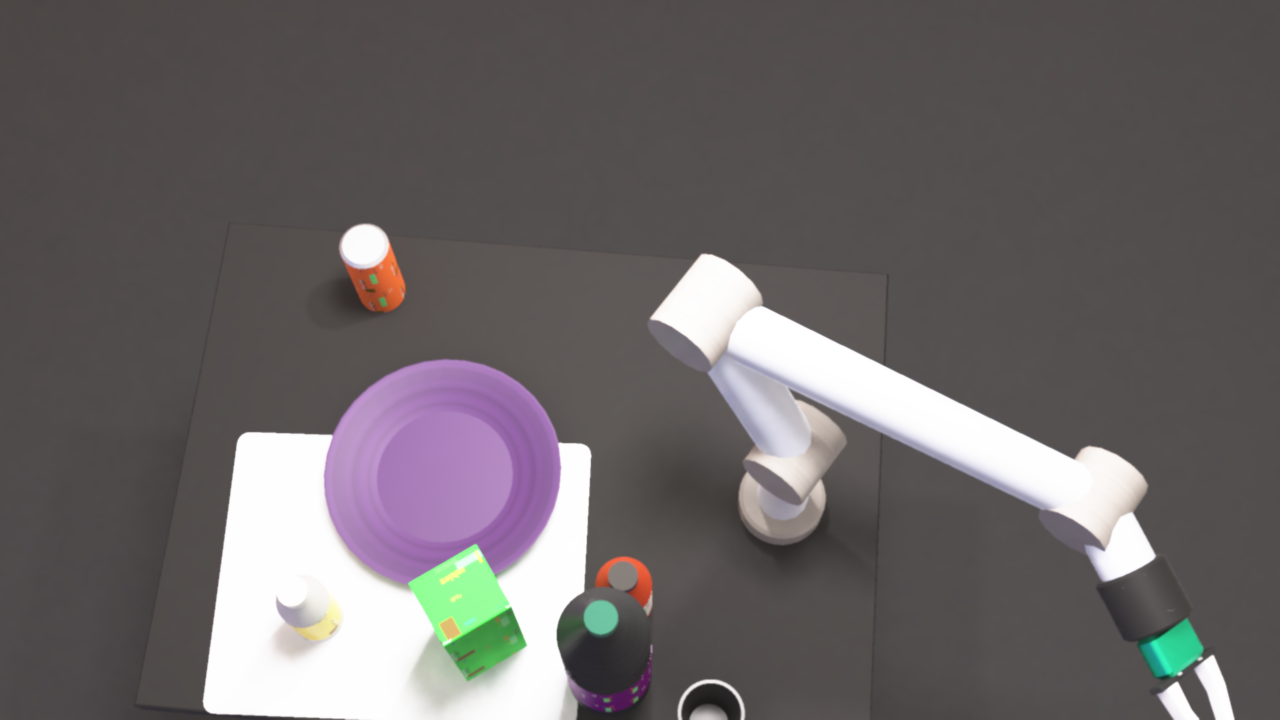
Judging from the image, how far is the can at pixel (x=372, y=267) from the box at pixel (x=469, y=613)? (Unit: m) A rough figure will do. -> Around 0.4 m.
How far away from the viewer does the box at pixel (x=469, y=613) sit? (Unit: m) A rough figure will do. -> The depth is 1.5 m.
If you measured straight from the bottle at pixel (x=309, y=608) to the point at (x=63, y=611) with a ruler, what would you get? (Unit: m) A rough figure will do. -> Roughly 1.1 m.
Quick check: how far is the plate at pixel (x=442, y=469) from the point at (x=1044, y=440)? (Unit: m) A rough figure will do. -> Best guess: 1.2 m.
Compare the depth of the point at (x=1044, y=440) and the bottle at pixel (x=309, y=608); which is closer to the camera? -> Looks like the bottle at pixel (x=309, y=608).
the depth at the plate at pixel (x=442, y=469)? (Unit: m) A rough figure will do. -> 1.8 m or so.
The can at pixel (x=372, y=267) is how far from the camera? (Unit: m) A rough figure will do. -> Its depth is about 1.7 m.
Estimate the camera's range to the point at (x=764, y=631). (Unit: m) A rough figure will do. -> The camera is 1.7 m from the point at (x=764, y=631).
